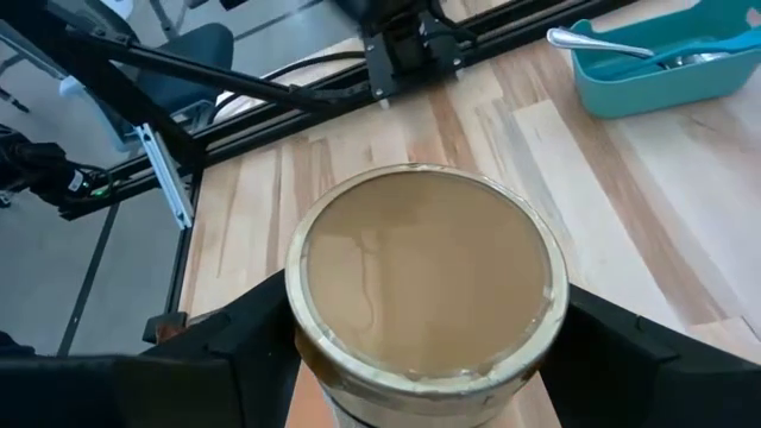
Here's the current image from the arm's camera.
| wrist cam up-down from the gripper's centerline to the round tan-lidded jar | Up: 1.3 centimeters |
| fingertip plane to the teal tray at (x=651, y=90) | 28.0 centimeters |
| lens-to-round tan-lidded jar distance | 8.3 centimeters |
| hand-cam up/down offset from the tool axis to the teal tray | Up: 3.9 centimeters |
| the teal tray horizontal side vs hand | Right |
